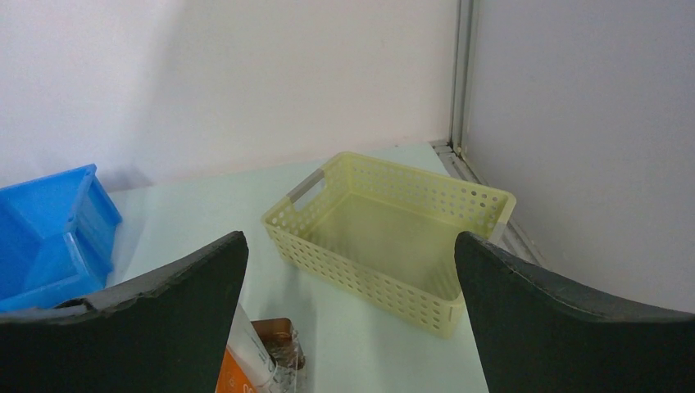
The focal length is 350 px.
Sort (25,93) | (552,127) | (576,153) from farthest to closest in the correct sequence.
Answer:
1. (25,93)
2. (552,127)
3. (576,153)

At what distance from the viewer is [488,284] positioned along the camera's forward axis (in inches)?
4.43

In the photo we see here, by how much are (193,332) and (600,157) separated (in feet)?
1.493

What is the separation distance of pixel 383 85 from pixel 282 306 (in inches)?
18.78

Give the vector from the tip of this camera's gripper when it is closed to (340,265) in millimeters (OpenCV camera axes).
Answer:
(-12, 66, 286)

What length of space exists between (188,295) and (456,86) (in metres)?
0.722

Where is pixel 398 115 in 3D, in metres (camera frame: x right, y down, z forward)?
(0.105, -0.178, 0.763)

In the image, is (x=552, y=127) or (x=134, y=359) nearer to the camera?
(x=134, y=359)

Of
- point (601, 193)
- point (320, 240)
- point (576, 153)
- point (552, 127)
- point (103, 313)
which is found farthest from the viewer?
point (320, 240)

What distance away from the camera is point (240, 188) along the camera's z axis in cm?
69.8

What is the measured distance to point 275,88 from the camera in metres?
0.694

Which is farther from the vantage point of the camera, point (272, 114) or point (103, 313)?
point (272, 114)

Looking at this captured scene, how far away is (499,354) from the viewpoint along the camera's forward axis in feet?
0.344

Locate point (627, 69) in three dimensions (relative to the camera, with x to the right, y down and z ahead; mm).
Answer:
(277, -129, 348)

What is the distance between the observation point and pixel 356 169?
0.616m

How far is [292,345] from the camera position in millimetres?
370

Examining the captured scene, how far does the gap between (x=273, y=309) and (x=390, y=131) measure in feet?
1.559

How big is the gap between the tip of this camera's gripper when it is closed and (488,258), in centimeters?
5.8

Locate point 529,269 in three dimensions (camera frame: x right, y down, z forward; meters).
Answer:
(0.050, 0.020, 0.098)

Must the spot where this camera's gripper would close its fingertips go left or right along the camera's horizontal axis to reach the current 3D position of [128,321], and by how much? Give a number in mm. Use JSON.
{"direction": "left", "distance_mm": 45}

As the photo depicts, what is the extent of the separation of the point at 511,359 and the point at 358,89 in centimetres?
67.4

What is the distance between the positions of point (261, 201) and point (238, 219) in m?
0.058

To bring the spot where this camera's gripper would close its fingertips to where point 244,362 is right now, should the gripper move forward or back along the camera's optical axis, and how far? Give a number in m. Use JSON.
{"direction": "forward", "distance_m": 0.139}

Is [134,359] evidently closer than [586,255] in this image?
Yes

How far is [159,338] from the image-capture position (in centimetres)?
8.2

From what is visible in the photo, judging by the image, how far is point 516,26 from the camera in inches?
20.30

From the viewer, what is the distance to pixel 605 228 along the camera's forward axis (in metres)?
0.409
